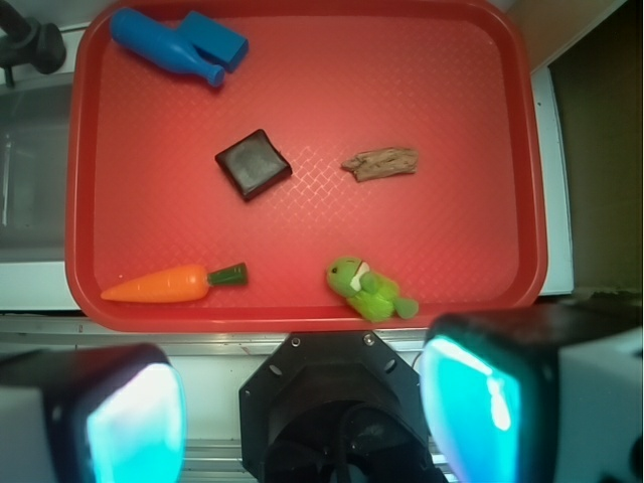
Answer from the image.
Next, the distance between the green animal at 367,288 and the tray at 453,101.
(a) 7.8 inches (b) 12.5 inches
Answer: (a) 7.8 inches
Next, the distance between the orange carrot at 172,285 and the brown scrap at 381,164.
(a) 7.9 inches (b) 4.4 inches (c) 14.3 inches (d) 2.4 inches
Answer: (a) 7.9 inches
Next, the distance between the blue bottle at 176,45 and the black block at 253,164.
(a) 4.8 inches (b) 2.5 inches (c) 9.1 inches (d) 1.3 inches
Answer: (a) 4.8 inches
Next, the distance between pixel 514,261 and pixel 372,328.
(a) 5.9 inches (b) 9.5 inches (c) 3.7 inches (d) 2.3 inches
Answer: (a) 5.9 inches
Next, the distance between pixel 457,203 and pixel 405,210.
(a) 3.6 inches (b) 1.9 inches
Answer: (b) 1.9 inches
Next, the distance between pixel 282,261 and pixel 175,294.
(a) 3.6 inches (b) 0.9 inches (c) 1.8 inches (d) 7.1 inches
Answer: (a) 3.6 inches
